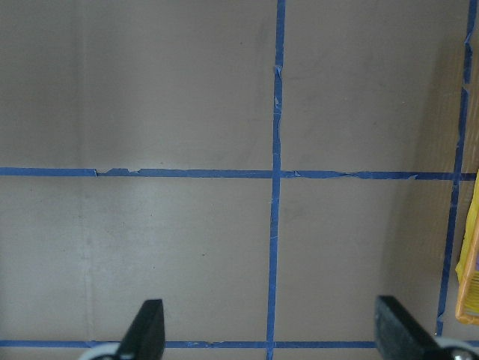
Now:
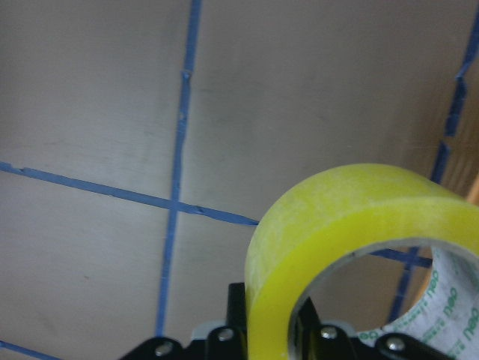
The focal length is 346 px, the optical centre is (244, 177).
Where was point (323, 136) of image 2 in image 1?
[384, 98]
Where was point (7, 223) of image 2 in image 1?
[124, 223]
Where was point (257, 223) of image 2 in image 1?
[344, 174]
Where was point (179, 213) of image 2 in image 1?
[280, 179]
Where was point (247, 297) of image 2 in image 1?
on the gripper
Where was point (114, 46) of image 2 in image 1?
[215, 55]
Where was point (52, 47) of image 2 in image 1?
[161, 63]
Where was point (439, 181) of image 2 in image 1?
[466, 116]
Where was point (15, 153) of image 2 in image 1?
[130, 158]
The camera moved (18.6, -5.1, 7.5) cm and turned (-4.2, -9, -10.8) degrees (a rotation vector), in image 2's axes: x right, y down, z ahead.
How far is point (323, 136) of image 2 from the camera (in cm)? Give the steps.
Same point in image 1: (384, 98)
Lens distortion: small
Corrected for the turn = (384, 98) rotated by (4.2, 9, 10.8) degrees = (472, 99)
Parallax in x = 472 - 323 = 149 px
Pixels from centre = 472 - 244 = 228 px
Depth = (focal length · move right - pixels from centre · move ahead) / parallax = (346 · 18.6 - 228 · 7.5) / 149 = (6435.6 - 1710) / 149 = 4725.6 / 149 = 31.7 cm
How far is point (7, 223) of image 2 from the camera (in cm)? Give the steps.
Same point in image 1: (124, 223)
Lens distortion: small
Corrected for the turn = (124, 223) rotated by (4.2, 9, 10.8) degrees = (179, 179)
Parallax in x = 179 - 7 = 172 px
Pixels from centre = 179 - 244 = -65 px
Depth = (focal length · move right - pixels from centre · move ahead) / parallax = (346 · 18.6 - (-65) · 7.5) / 172 = (6435.6 - (-487.5)) / 172 = 6923.1 / 172 = 40.3 cm
